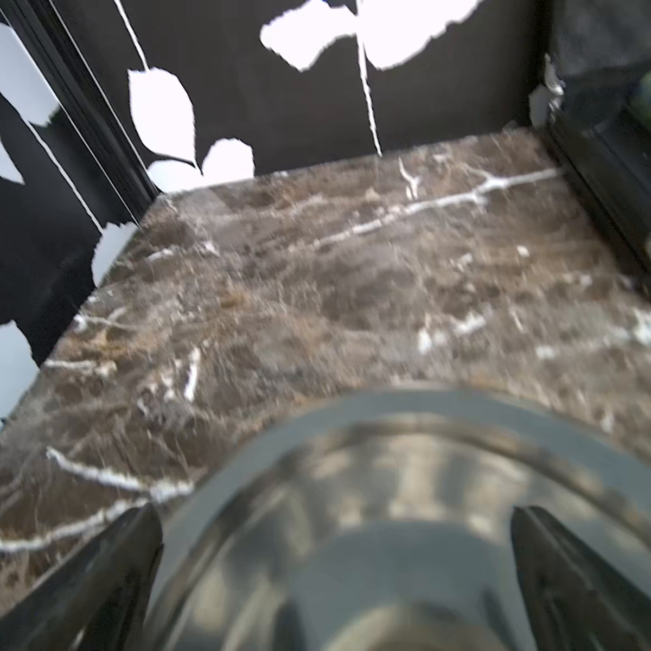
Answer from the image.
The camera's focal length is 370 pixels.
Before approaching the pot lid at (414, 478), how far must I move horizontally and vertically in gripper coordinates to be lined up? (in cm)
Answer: Right: 3.6 centimetres, down: 4.7 centimetres.
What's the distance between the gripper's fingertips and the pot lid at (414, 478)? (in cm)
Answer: 7.9 centimetres.
